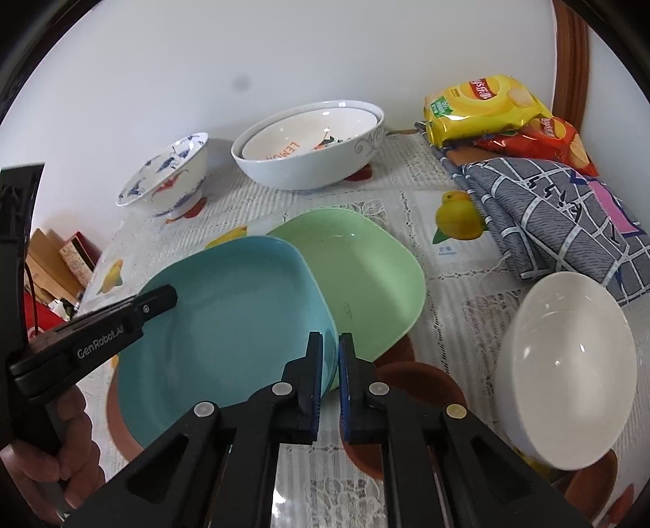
Prompt: Along the viewing direction, how far away is the spot at pixel (393, 183) in cm? Roughly is fine.
Response: 28 centimeters, roughly.

Prompt: What is the distance between the camera and the spot at pixel (450, 288) in cm? Roughly is fine.
Response: Approximately 19 centimeters.

Prompt: how far is the spot at pixel (172, 326) from the spot at pixel (393, 183) in real life
(Unit: cm) Roughly is fine.
Response: Around 27 centimeters, point to point.

Prompt: If you measured from the camera, how much farther would the spot at pixel (178, 146) be than the spot at pixel (367, 481) in cm? Roughly is fine.
Response: About 23 centimeters.

Prompt: How far off is the spot at pixel (172, 326) from whoever took this picture in cm? Roughly is fine.
Response: Its depth is about 16 centimeters.

Prompt: In the actual world, the spot at pixel (417, 294) is how far from the spot at pixel (367, 481) in cm? Roughly is fine.
Response: ~13 centimeters

Prompt: Between the spot at pixel (417, 294) and the spot at pixel (386, 225), how much farther out is the latter in cm? Roughly is fine.
Response: 7 centimeters.

